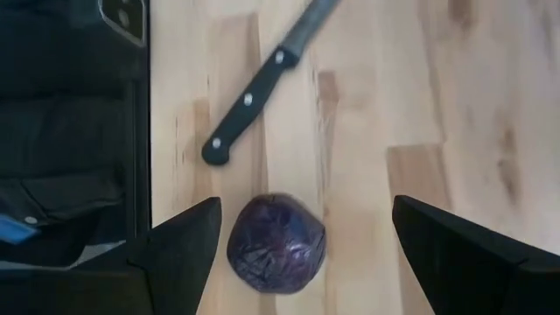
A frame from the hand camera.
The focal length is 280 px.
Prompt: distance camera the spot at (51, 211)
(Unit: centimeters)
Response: 45.3 cm

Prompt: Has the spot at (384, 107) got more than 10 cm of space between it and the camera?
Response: yes

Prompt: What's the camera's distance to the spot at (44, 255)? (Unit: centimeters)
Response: 48.7 cm

